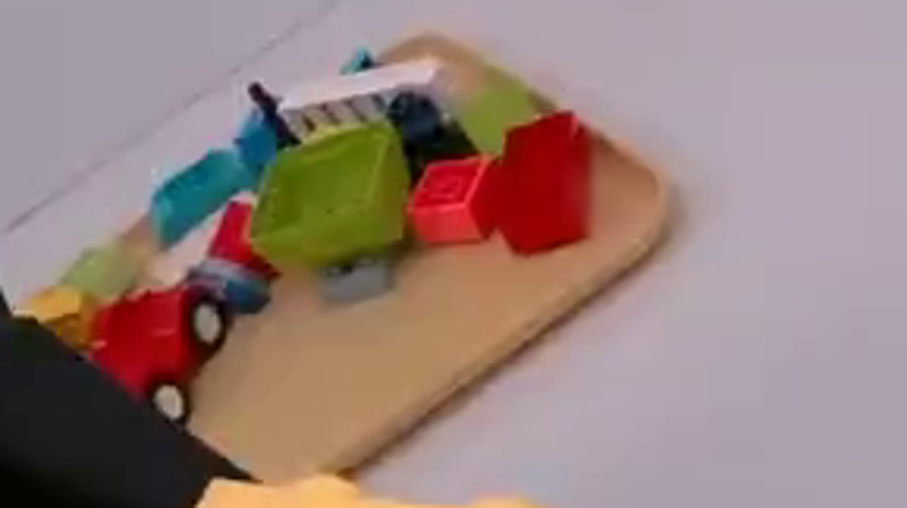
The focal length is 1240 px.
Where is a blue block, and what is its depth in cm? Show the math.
Location: (199, 189)
Edges: (153, 225), (237, 159)
Apparent span = √((237 − 153)² + (225 − 159)²) = 107 px
Physical span ≈ 5.6 cm
Distance = focal length × physical span ÷ apparent span = 1240 × 5.6 ÷ 107 = 64.9 cm
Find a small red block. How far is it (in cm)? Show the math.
Location: (541, 174)
Edges: (500, 183), (588, 183)
Apparent span = 588 − 500 = 88 px
Physical span ≈ 3.6 cm
Distance = focal length × physical span ÷ apparent span = 1240 × 3.6 ÷ 88 = 50.7 cm
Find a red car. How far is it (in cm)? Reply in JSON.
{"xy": [158, 333], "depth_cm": 54.6}
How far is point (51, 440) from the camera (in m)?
0.126
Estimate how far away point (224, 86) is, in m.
0.811
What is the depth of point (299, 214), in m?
0.558
